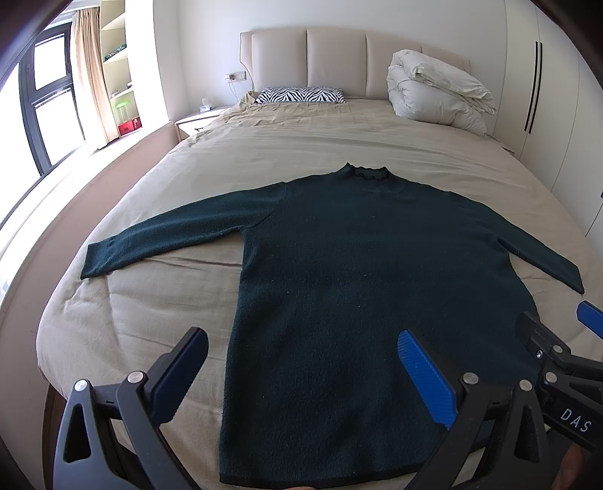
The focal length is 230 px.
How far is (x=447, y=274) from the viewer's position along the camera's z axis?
26.0 centimetres

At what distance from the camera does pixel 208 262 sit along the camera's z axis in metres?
0.286

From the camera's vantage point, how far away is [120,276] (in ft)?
0.891

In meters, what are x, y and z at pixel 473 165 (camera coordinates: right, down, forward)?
(0.542, -0.301, 0.539)

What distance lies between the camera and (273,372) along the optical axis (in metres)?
0.188

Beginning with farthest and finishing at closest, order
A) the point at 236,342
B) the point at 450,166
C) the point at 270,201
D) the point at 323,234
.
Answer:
1. the point at 450,166
2. the point at 270,201
3. the point at 323,234
4. the point at 236,342

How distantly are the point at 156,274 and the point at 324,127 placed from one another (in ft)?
2.352

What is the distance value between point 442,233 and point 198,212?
1.290 feet

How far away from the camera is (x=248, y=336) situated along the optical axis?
0.697 feet

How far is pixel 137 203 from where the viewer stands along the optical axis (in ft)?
1.352

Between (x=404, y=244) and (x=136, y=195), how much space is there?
22.76 inches

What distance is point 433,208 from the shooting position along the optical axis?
0.356 m

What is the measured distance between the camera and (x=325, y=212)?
34.6cm

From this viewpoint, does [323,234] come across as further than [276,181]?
No

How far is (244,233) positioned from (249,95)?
4.698 ft

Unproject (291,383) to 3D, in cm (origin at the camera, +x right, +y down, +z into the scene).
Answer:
(-0.9, 10.6, 18.0)

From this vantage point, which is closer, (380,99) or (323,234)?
(323,234)

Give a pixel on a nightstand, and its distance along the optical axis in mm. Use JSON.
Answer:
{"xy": [196, 123], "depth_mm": 1334}
